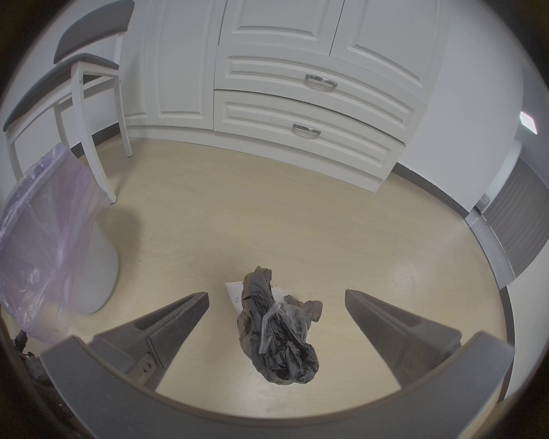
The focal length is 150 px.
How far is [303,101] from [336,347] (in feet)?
2.249

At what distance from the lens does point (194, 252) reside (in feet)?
0.927

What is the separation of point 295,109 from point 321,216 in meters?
0.398

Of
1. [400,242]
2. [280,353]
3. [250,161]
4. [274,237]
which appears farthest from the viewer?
[250,161]

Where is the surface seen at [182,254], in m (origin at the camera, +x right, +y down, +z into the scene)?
(-0.192, 0.071, 0.273)

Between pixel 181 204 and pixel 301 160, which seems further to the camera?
pixel 301 160

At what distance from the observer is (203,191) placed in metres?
0.416

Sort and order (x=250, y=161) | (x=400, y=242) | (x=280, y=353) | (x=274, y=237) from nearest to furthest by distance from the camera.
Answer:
1. (x=280, y=353)
2. (x=274, y=237)
3. (x=400, y=242)
4. (x=250, y=161)

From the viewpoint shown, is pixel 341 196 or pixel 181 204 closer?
pixel 181 204

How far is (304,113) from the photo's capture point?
0.465 m

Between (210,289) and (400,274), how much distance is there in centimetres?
48.5

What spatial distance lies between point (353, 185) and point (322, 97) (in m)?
0.395

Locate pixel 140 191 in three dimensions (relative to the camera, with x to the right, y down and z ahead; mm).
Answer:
(-432, -92, 367)

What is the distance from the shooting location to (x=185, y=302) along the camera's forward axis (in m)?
0.070

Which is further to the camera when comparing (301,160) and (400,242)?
(301,160)

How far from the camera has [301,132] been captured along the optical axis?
520 millimetres

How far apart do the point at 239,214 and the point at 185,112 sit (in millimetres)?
606

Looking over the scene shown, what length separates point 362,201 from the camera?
1.812 ft

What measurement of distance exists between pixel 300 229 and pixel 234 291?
0.742 feet

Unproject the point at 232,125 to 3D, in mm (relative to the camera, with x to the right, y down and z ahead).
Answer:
(-179, -401, 554)

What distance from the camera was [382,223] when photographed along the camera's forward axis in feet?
1.555

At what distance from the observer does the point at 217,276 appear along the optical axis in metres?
0.260

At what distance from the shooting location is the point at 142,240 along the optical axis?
0.268m
